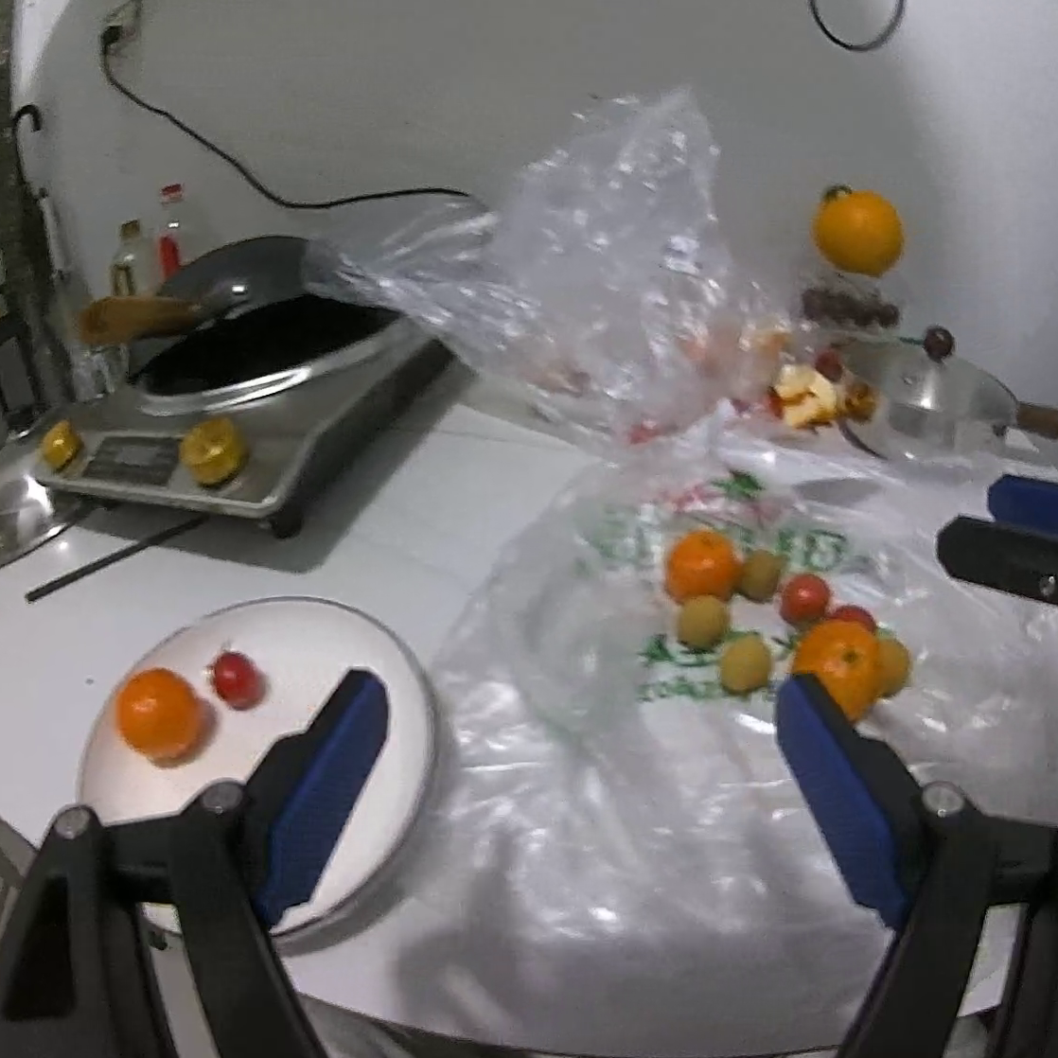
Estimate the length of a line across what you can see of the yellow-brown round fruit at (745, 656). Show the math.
Actual size: about 2.8 cm
Edge pixels: (745, 634), (745, 694)
Size in pixels = 694 - 634 = 60 px
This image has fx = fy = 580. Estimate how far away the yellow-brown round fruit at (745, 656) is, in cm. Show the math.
Distance from the camera = focal length * actual size / size in pixels = 580 * 2.8 / 60 = 27.1 cm
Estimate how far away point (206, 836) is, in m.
0.061
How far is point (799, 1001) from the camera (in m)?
0.140
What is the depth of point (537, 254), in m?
0.362
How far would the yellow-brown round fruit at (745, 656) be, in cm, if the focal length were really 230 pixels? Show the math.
Distance from the camera = focal length * actual size / size in pixels = 230 * 2.8 / 60 = 10.7 cm
